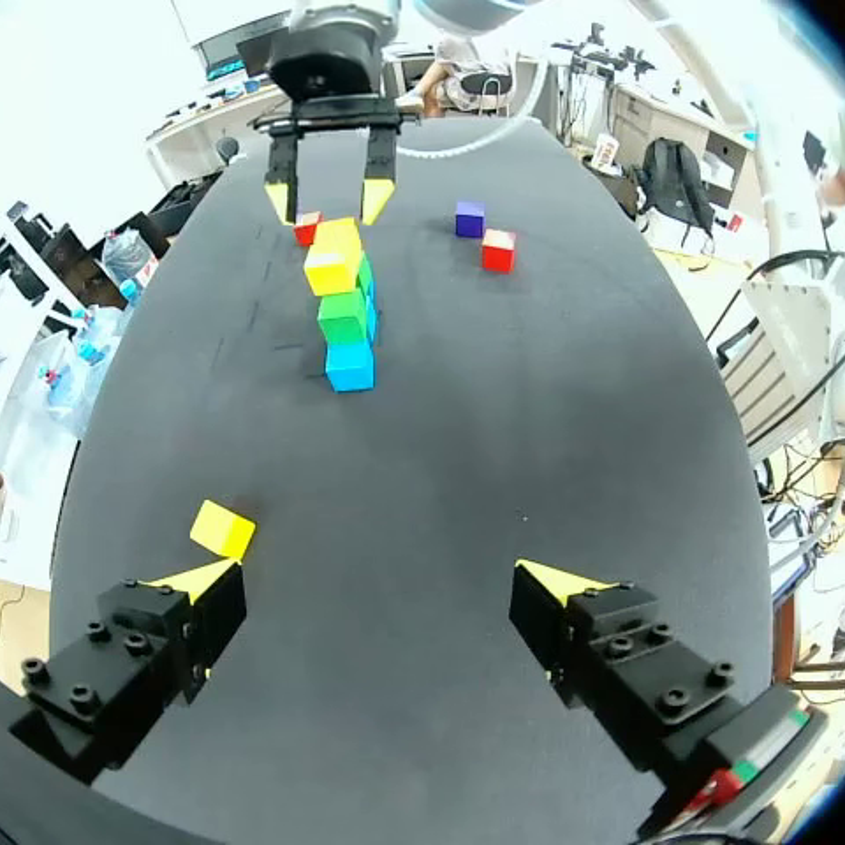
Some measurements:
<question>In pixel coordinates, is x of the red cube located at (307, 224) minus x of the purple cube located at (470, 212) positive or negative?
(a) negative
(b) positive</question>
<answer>(a)</answer>
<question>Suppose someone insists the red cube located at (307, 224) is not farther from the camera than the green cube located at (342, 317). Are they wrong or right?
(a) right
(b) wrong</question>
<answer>(b)</answer>
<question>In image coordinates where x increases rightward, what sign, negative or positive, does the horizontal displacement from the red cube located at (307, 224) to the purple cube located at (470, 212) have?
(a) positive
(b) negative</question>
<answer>(a)</answer>
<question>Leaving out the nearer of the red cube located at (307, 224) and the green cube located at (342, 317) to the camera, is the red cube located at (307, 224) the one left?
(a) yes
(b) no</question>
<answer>(a)</answer>
